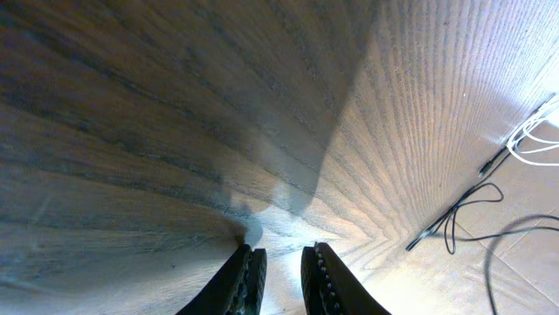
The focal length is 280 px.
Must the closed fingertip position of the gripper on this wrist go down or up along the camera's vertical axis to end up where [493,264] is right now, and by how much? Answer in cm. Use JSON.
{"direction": "down", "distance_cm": 26.0}

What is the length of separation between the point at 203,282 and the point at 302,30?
8.2 centimetres

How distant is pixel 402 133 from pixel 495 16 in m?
0.05

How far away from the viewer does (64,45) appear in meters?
0.03

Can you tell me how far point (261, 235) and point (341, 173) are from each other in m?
0.04

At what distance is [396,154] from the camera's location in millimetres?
128

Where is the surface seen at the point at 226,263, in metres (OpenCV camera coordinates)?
(-0.015, 0.028, 0.076)

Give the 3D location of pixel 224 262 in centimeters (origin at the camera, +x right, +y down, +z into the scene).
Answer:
(-1.9, 3.4, 9.2)

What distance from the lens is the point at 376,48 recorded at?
65mm

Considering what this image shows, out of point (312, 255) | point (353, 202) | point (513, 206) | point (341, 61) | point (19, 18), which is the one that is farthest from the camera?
point (513, 206)

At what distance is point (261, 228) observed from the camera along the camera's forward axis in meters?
0.09

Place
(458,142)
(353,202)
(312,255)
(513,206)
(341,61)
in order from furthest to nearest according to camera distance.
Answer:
(513,206) → (458,142) → (353,202) → (312,255) → (341,61)

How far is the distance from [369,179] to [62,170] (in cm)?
11.4

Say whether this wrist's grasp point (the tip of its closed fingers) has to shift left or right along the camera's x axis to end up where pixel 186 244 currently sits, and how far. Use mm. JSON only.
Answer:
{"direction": "left", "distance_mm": 23}

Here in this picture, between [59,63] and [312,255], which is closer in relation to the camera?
[59,63]

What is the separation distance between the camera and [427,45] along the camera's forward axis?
0.252 ft

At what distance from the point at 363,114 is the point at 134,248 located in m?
0.07

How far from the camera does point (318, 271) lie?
0.272 ft

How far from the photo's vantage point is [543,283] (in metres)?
0.74

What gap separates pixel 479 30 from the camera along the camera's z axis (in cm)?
9.5

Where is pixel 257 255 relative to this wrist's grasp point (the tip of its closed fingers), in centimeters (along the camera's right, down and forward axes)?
(-0.7, -0.4, -0.8)

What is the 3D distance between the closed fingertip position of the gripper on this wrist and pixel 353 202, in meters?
0.06

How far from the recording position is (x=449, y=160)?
0.747ft

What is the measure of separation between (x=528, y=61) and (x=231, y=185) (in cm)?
20.2

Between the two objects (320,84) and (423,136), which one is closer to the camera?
(320,84)

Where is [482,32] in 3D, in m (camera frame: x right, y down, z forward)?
(0.070, -0.043, 0.097)

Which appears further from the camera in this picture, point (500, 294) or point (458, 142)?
point (500, 294)
